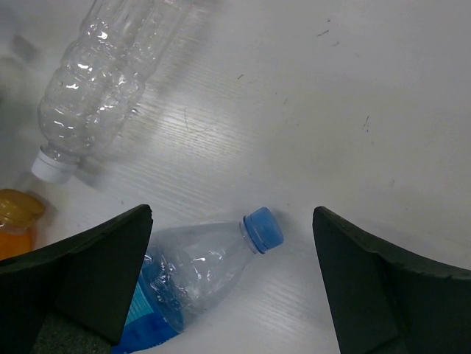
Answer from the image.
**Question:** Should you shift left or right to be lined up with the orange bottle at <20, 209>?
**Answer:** left

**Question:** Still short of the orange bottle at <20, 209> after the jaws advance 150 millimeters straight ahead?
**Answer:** No

